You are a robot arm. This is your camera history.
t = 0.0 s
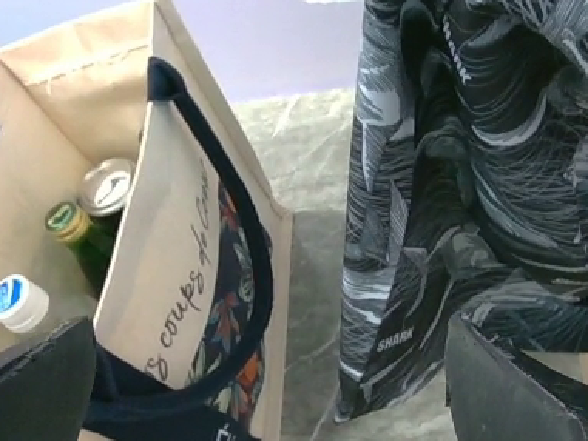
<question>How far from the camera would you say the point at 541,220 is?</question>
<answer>25 centimeters.</answer>
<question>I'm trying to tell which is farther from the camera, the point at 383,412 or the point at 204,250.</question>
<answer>The point at 383,412 is deeper.</answer>
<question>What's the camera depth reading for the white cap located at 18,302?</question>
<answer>I'd say 36 centimeters.</answer>
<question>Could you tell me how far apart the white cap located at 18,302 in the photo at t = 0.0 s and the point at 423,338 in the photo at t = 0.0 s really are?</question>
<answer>Roughly 24 centimeters in a straight line.</answer>
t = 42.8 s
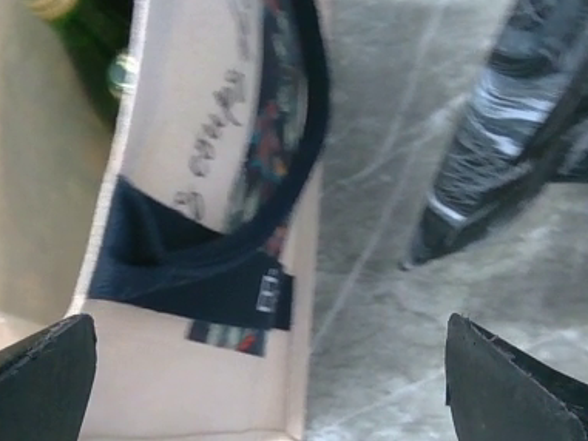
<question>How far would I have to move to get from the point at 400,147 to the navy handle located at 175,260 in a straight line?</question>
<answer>26 centimeters or so.</answer>
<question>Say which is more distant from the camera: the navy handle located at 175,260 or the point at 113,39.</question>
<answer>I'd go with the point at 113,39.</answer>
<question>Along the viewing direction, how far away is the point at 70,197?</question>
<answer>Around 39 centimeters.</answer>
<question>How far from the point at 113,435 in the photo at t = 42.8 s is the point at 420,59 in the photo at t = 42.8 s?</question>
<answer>Approximately 34 centimeters.</answer>
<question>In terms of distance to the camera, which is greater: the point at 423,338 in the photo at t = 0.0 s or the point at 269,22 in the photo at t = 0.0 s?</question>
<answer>That's the point at 269,22 in the photo at t = 0.0 s.</answer>
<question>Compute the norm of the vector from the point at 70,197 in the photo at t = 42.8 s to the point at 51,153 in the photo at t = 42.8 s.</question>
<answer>Approximately 3 centimeters.</answer>
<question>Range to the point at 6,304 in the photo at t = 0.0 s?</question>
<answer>It's 36 centimeters away.</answer>
